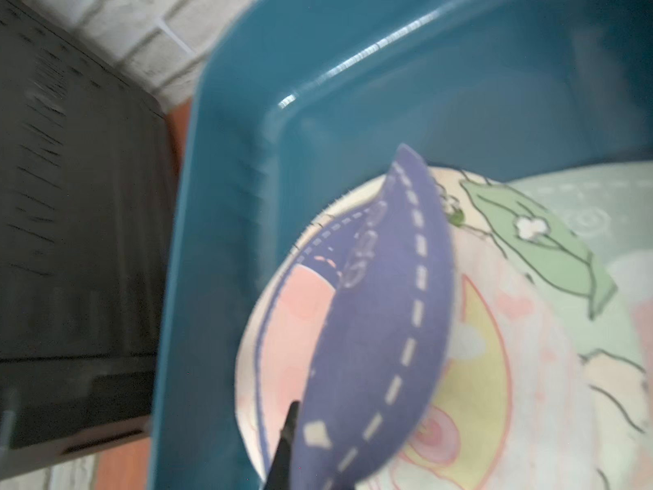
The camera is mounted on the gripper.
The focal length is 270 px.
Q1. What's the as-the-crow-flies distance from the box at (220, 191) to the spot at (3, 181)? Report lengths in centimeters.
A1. 12.2

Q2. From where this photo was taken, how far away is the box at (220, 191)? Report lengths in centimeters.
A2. 19.6

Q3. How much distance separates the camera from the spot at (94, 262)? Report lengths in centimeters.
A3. 16.9

